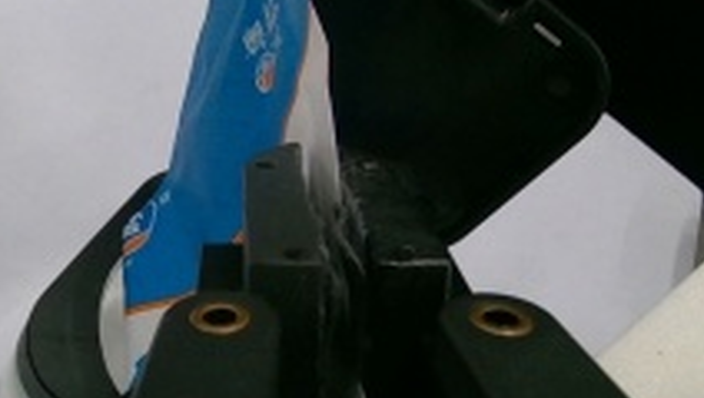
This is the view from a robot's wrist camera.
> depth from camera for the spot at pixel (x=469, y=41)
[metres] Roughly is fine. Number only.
0.17
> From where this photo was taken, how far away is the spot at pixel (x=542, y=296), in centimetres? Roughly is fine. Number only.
36
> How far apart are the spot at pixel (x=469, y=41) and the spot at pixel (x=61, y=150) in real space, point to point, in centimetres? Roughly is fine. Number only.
17
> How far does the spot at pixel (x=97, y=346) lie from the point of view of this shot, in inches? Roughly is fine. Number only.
6
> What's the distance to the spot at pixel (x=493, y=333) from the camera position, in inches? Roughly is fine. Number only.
3
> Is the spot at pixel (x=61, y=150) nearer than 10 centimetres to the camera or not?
No
